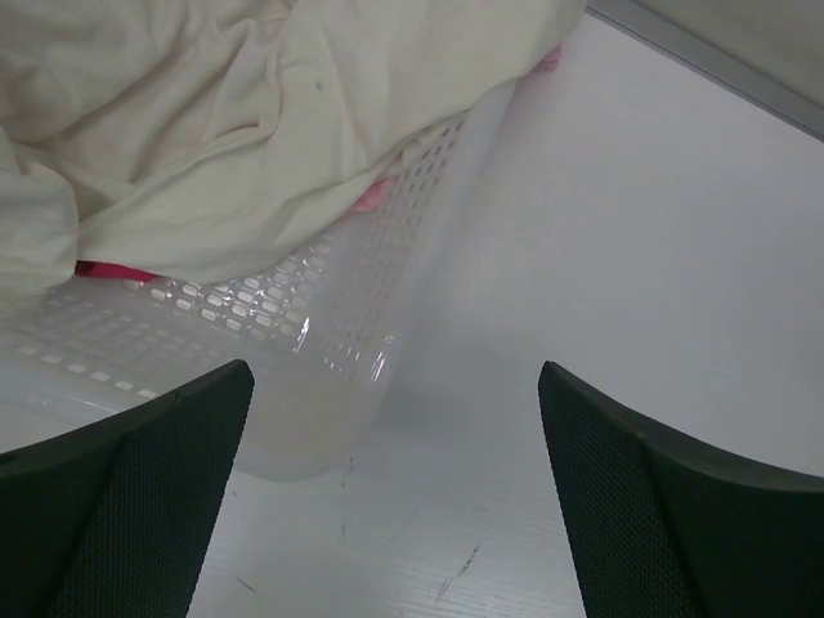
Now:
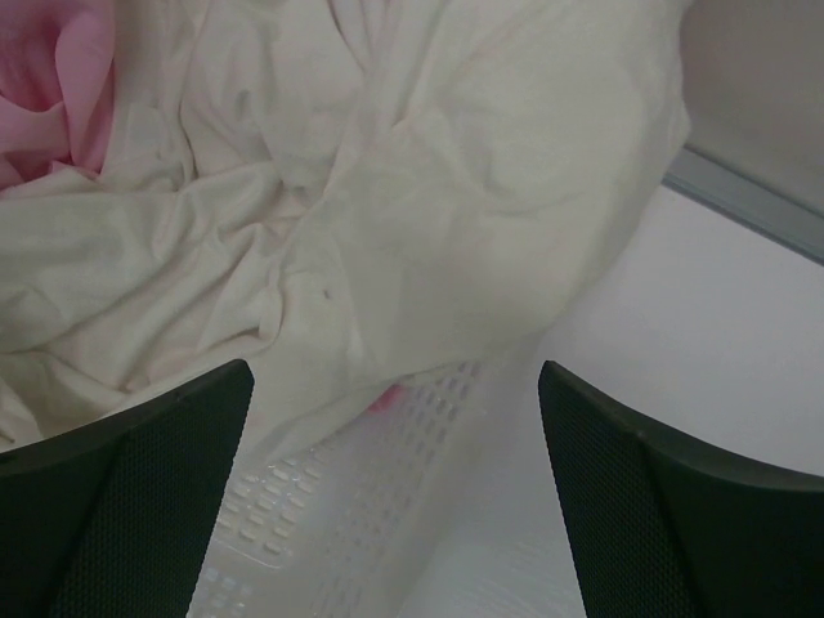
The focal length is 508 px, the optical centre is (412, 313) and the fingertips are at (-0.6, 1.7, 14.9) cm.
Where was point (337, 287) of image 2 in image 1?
[328, 79]
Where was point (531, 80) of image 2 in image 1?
out of view
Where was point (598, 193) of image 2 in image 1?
out of view
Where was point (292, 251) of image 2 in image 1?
[285, 42]
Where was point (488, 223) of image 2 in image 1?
out of view
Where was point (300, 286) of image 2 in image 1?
[294, 78]
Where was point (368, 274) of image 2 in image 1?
[355, 65]
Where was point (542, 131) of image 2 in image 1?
out of view
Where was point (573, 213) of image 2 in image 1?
out of view
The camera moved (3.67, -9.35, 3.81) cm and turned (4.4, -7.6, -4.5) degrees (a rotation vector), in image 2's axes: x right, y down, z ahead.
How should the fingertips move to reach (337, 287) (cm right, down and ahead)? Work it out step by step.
Match in image 1: (328, 79)
Lens distortion: small
Without the rotation = (328, 79) rotated by (-4.4, 7.6, 4.5) degrees = (414, 124)
Parallax in y = 124 - 287 = -163 px
Pixels from centre = 124 - 313 = -189 px
Depth = (focal length × move down - pixels from centre × move ahead) / parallax = (508 × (-9.35) - (-189) × 3.81) / (-163) = (-4749.8 - (-720.09)) / (-163) = -4029.71 / (-163) = 24.7 cm
Right of the camera = (x - centre x) × depth / focal length = (337 - 412) × 24.7 / 508 = -3.6 cm
Down from the camera = (y - centre y) × depth / focal length = (287 - 313) × 24.7 / 508 = -1.3 cm
From the fingertips = (right, down, depth) - fingertips = (-3.6, -1.3, 24.7) - (-0.6, 1.7, 14.9) = (-3.0, -3.0, 9.8) cm
Between the fingers? no
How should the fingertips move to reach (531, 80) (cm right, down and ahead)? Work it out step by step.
Match in image 1: out of view, so can't triangulate
Estimated depth ≈ 19.2 cm
Right of the camera = (x - centre x) × depth / focal length = (531 - 412) × 19.2 / 508 = 4.5 cm
Down from the camera = (y - centre y) × depth / focal length = (80 - 313) × 19.2 / 508 = -8.8 cm
From the fingertips = (right, down, depth) - fingertips = (4.5, -8.8, 19.2) - (-0.6, 1.7, 14.9) = (5.1, -10.5, 4.3) cm
Between the fingers? no
